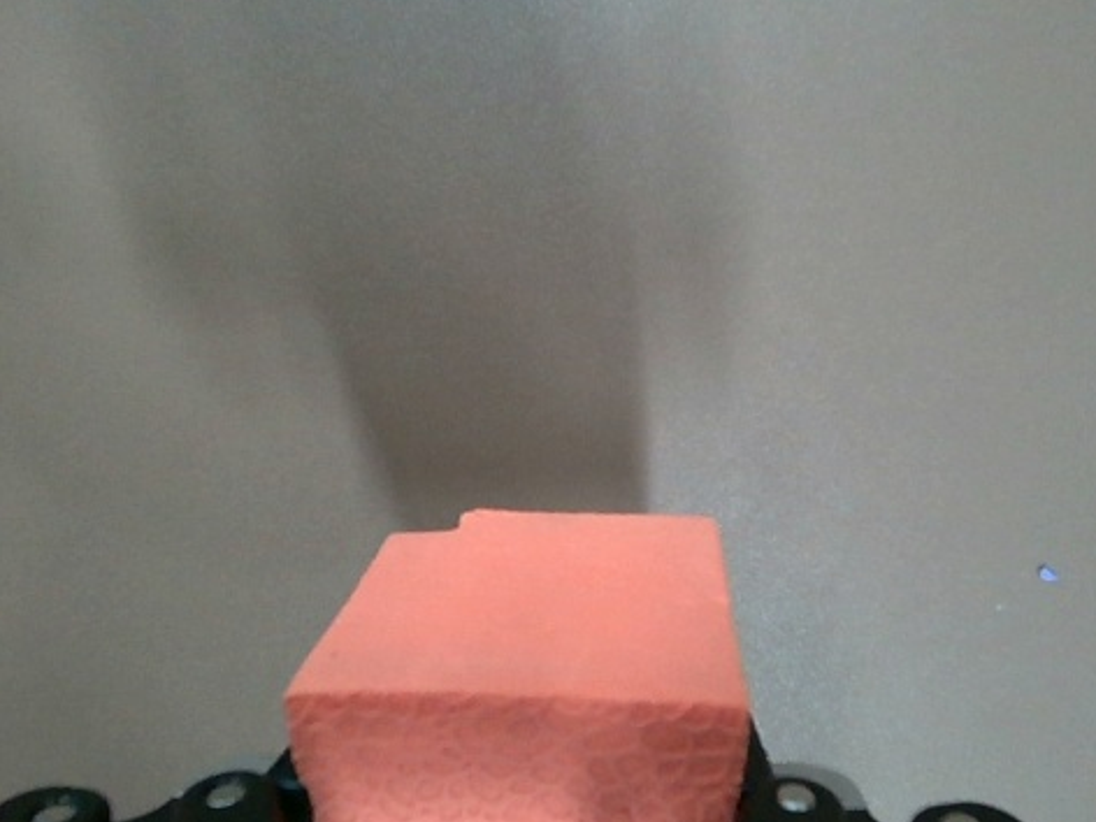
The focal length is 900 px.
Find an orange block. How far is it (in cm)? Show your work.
Position in the image: (516, 711)
Edge pixels: (291, 730), (746, 730)
Size in the image = 746 − 291 = 455 px
Actual size ≈ 5.9 cm
Distance from the camera = focal length × actual size / size in the image = 900 × 5.9 / 455 = 11.7 cm
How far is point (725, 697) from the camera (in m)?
0.12
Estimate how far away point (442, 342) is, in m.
0.22
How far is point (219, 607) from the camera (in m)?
0.24
